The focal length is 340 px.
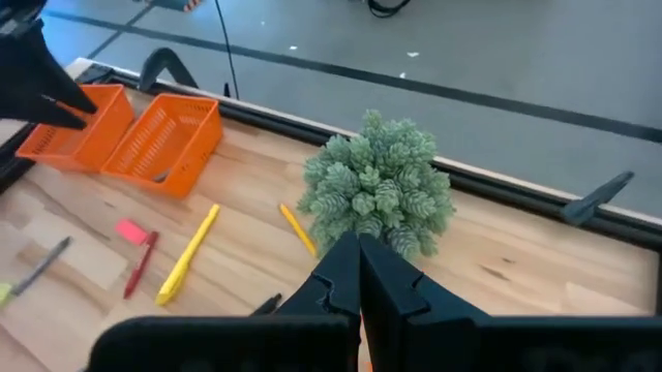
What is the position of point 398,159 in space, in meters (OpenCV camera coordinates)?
(0.058, -0.024, 0.278)

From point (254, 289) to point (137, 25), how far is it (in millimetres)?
2831

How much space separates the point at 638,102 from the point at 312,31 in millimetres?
1658

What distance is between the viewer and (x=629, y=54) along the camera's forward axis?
1528mm

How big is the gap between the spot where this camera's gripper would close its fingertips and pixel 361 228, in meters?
0.16

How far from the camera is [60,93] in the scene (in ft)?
0.98

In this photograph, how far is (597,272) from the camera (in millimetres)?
329

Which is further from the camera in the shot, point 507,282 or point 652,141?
point 652,141

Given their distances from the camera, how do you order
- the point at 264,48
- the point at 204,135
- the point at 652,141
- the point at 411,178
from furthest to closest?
the point at 264,48 → the point at 652,141 → the point at 204,135 → the point at 411,178

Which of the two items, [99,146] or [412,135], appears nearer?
[412,135]

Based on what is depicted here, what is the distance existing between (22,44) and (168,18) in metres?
2.65

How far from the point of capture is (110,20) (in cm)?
257.0

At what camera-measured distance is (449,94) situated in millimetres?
1584

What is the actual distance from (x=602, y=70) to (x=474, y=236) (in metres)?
1.67

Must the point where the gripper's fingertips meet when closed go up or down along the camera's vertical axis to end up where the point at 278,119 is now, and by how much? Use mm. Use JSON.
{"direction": "up", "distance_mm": 121}

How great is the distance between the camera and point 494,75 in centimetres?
159.5

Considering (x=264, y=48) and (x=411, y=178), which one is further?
(x=264, y=48)

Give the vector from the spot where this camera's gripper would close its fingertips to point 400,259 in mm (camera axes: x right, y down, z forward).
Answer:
(8, -1, -25)

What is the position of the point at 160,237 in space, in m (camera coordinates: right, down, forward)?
(-0.222, 0.065, 0.443)

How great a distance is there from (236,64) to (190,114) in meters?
1.66

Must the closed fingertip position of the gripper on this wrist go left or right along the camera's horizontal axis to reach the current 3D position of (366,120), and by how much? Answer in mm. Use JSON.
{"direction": "right", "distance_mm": 26}

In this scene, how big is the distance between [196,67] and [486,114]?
1662 millimetres

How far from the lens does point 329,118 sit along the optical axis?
163.5cm

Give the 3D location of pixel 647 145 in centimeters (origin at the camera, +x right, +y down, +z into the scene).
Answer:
(121.8, -16.5, 127.3)

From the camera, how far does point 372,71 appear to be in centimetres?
176.5

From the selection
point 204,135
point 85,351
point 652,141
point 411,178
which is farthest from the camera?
point 652,141

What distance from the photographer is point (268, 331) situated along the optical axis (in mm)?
35
